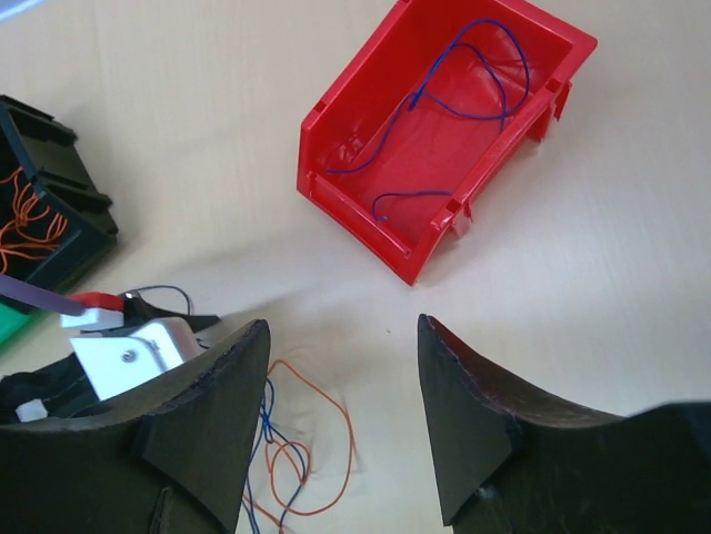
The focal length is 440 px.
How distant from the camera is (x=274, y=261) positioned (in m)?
0.38

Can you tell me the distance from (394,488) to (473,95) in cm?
31.2

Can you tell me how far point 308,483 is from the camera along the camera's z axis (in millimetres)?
353

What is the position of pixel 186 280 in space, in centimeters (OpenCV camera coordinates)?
(-15.7, 1.0, 40.2)

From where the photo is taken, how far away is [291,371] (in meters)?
0.37

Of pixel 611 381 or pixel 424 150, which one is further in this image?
pixel 424 150

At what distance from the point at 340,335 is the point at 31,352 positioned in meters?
0.33

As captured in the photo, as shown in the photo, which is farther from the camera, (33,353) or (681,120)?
(33,353)

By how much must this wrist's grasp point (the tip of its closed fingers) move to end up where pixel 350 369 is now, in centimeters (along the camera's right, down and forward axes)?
(0.0, 6.1, 20.3)

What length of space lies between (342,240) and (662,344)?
0.24 meters

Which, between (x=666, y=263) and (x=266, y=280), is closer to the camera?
(x=666, y=263)

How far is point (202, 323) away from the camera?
0.36m

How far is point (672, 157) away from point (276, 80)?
0.32 metres

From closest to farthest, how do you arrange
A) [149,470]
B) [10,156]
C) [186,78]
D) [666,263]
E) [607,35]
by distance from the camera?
[149,470] → [666,263] → [607,35] → [186,78] → [10,156]

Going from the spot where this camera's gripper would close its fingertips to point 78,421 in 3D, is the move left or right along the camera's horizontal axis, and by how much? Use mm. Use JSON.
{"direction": "left", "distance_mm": 35}

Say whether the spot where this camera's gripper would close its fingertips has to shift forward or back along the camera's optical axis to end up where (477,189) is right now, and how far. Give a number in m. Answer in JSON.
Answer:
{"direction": "forward", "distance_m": 0.115}

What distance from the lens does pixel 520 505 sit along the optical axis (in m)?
0.06

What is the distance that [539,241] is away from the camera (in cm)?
32.3

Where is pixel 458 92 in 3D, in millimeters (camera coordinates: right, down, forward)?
(80, -141, 348)

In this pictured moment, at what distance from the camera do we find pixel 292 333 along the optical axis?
14.51 inches

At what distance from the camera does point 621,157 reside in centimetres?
31.3

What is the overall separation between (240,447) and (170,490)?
4.0 centimetres

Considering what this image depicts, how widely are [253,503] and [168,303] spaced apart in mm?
191

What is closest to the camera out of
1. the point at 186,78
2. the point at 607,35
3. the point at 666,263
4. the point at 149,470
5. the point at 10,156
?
the point at 149,470

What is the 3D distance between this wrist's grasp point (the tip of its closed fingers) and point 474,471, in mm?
79

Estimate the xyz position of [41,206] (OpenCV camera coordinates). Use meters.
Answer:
(-0.330, -0.066, 0.454)

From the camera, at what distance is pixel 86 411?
0.07 meters
